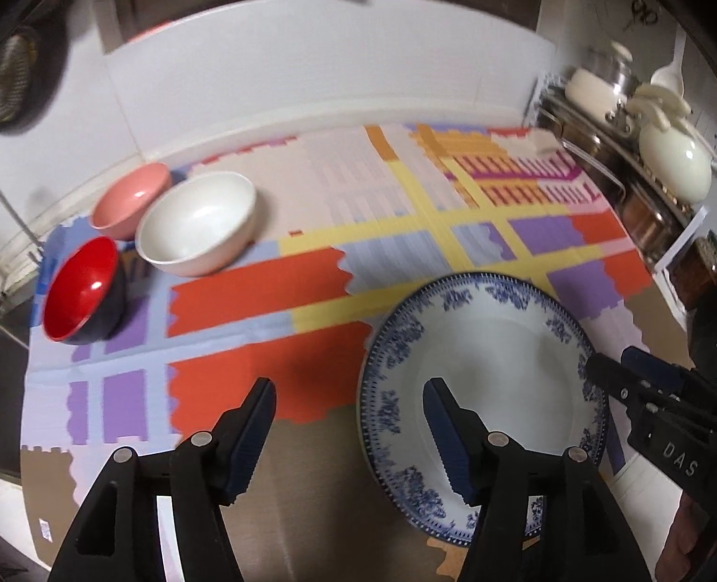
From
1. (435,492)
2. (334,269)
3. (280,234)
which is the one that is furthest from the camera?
(280,234)

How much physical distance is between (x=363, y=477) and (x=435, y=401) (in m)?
0.119

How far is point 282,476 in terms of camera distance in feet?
0.546

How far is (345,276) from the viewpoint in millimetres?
261

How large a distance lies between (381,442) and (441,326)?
0.097 m

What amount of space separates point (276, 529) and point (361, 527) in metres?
0.060

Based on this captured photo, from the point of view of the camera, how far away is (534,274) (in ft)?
0.891

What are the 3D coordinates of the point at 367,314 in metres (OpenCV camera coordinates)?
(0.007, 0.019, 0.240)

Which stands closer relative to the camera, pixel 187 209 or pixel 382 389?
pixel 382 389

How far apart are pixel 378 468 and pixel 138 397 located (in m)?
0.208

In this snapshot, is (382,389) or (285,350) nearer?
(382,389)

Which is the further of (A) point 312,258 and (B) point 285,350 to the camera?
(A) point 312,258

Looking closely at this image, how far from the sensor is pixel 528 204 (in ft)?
1.117

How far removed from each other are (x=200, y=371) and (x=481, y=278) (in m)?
0.247

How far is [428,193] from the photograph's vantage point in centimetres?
33.2

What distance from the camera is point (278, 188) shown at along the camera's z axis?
0.326 meters

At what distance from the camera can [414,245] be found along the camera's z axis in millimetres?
284

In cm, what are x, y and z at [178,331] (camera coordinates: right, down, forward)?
(-16.2, 3.5, 22.4)

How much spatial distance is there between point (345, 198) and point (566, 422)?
1.031 feet

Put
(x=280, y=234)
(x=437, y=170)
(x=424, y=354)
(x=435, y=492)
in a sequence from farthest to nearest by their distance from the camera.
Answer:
(x=437, y=170), (x=280, y=234), (x=424, y=354), (x=435, y=492)

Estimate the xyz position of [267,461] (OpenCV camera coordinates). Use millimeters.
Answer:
(-64, 119, 172)

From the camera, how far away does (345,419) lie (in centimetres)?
19.3

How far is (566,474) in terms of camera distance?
4.8 centimetres
